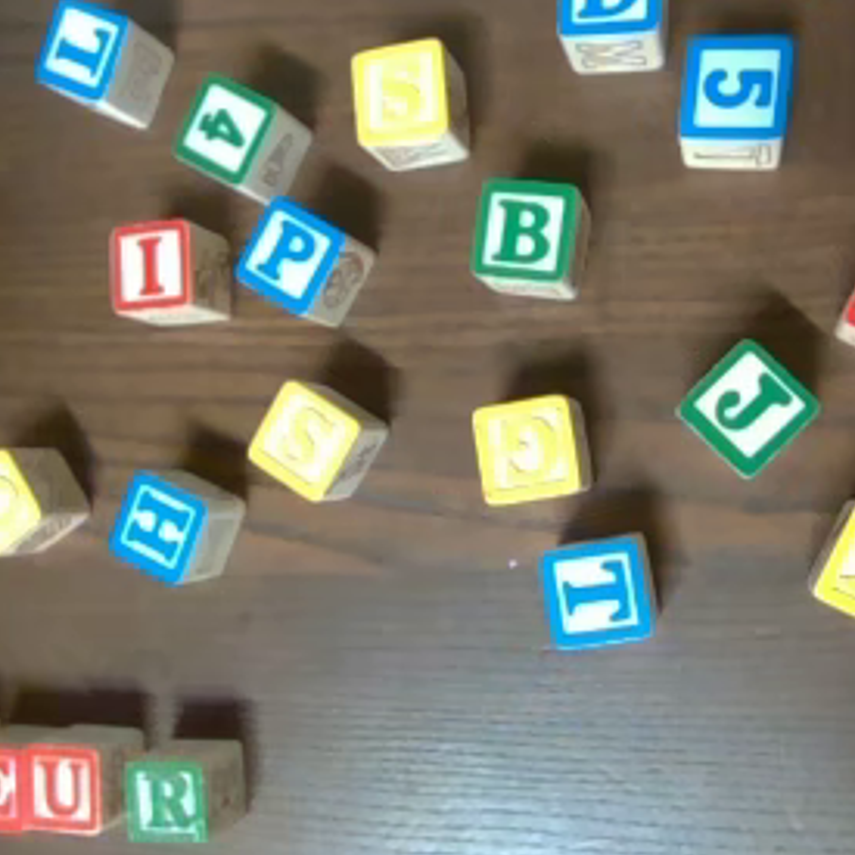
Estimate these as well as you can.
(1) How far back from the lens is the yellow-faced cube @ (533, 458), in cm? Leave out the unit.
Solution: 30.9
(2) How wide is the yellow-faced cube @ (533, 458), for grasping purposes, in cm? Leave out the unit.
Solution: 3.2
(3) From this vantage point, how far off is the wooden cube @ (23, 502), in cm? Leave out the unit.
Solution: 35.6
